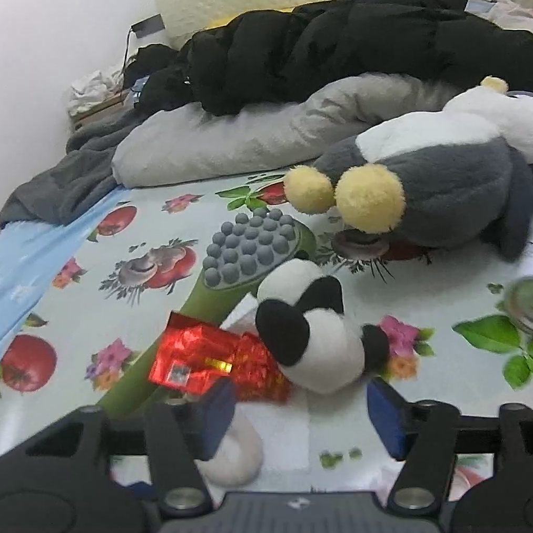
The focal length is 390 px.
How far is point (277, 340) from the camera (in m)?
0.230
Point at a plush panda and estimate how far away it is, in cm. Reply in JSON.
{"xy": [322, 352], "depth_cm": 22.7}
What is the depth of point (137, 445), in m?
0.090
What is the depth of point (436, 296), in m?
0.304
